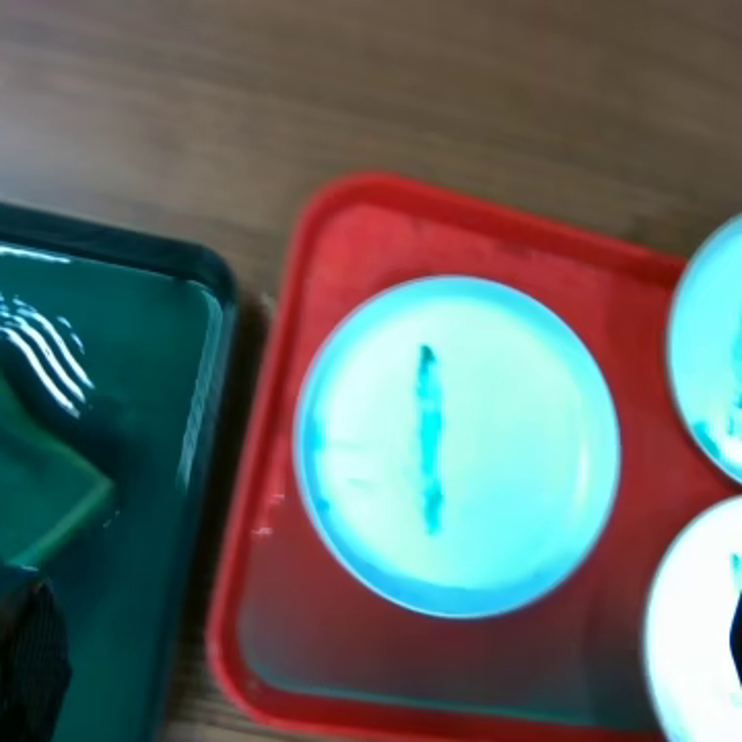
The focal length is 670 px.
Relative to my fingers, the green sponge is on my left.
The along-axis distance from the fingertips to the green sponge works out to 7.7 inches.
